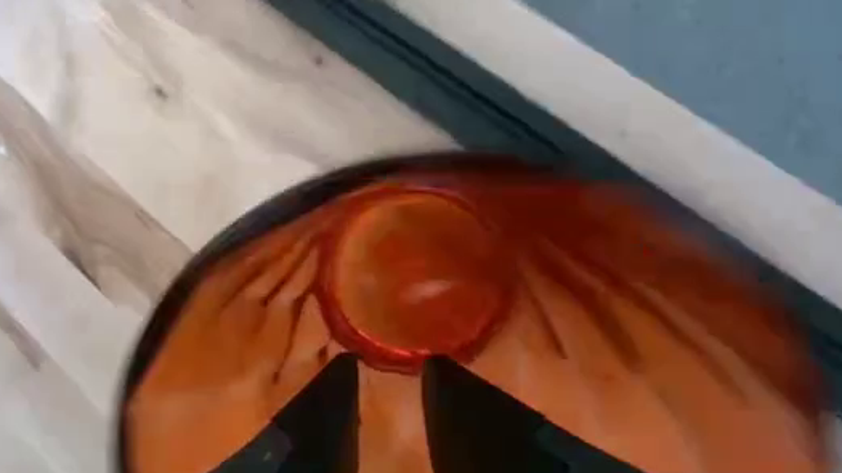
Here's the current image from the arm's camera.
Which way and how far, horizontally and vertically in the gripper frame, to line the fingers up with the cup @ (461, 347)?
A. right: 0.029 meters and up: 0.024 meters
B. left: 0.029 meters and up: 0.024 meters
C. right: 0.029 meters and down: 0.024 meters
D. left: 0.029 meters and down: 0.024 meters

C

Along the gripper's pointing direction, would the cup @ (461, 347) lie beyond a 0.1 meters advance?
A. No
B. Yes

A

